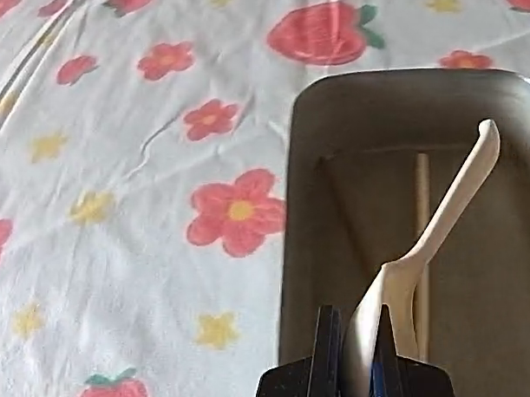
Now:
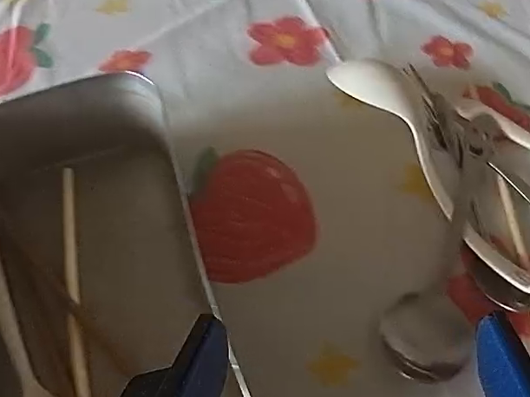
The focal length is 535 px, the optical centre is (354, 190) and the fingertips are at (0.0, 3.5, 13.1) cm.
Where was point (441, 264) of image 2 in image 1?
out of view
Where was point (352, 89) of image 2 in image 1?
out of view
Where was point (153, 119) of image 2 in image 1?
[527, 124]
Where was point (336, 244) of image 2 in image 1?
out of view
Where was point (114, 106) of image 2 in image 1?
[486, 102]
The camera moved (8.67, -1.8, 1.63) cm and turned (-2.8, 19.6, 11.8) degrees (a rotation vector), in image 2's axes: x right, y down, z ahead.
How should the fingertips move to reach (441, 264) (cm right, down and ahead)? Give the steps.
Match in image 1: out of view, so can't triangulate
Estimated depth: about 25.6 cm
Right of the camera = (x - centre x) * depth / focal length = (441 - 354) * 25.6 / 535 = 4.2 cm
Down from the camera = (y - centre y) * depth / focal length = (264 - 190) * 25.6 / 535 = 3.5 cm
Offset = (right, down, depth) - fingertips = (4.2, 3.5, 25.6) - (0.0, 3.5, 13.1) = (4.2, 0.0, 12.5) cm
Between the fingers? no
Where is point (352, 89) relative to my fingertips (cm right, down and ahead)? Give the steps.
Match in image 1: out of view, so can't triangulate
Estimated depth: about 27.9 cm
Right of the camera = (x - centre x) * depth / focal length = (352 - 354) * 27.9 / 535 = -0.1 cm
Down from the camera = (y - centre y) * depth / focal length = (89 - 190) * 27.9 / 535 = -5.3 cm
Offset = (right, down, depth) - fingertips = (-0.1, -5.3, 27.9) - (0.0, 3.5, 13.1) = (-0.1, -8.8, 14.8) cm
Between the fingers? no
